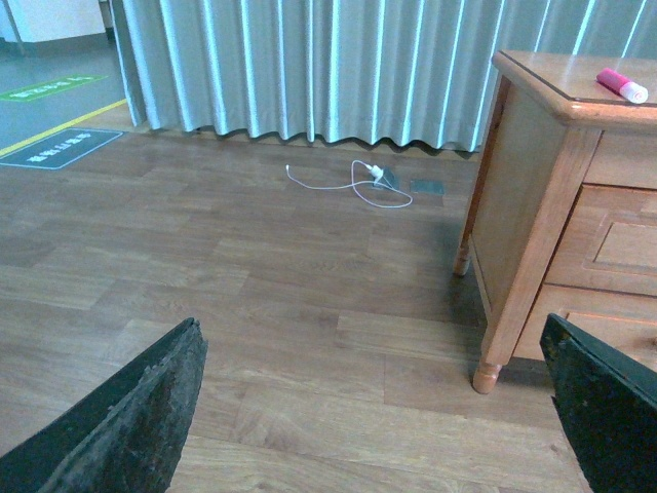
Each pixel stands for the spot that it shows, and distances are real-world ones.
Euclidean point (83, 123)–point (397, 197): 155 cm
lens-to-point (581, 26) distance: 143 cm
point (488, 477) vs point (388, 401) nearer: point (488, 477)
point (424, 222) camera depth: 127 cm
farther of point (83, 123) and point (397, 197): point (83, 123)
camera depth of point (111, 192): 134 cm
